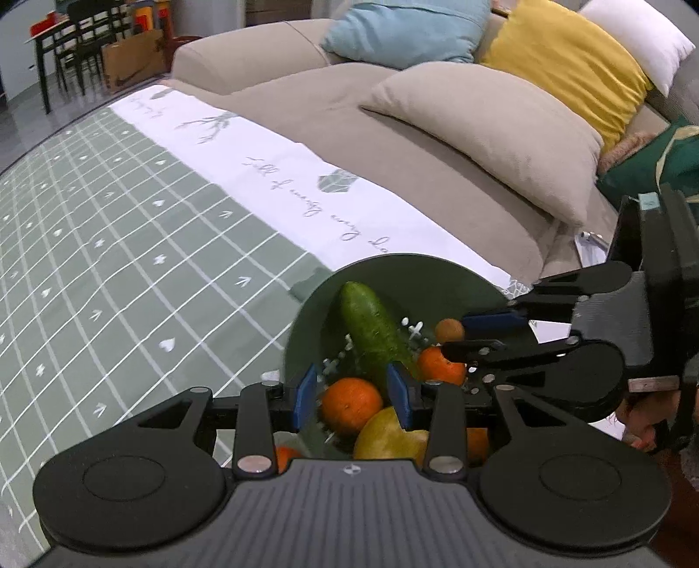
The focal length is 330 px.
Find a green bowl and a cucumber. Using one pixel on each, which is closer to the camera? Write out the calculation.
Green bowl: at (420, 289), depth ~ 28.1 cm
Cucumber: at (377, 340), depth ~ 23.7 cm
Comparison: 23.7 < 28.1
Answer: cucumber
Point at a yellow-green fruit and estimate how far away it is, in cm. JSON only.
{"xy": [382, 438], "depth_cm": 18.0}
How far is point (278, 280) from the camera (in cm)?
32.5
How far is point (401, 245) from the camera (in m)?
0.38
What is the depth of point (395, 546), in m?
0.04
